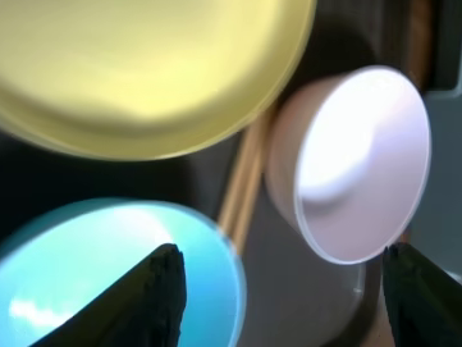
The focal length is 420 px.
How far forward must the end effector still travel before its fingertips come level with the light blue bowl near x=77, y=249?
a) 7.5 cm
b) 12.9 cm
Answer: a
The light blue bowl is to the right of the end effector, true?
a) No
b) Yes
Answer: a
Are my finger tips less than 30 cm off from the yellow plate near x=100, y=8?
a) No
b) Yes
Answer: b
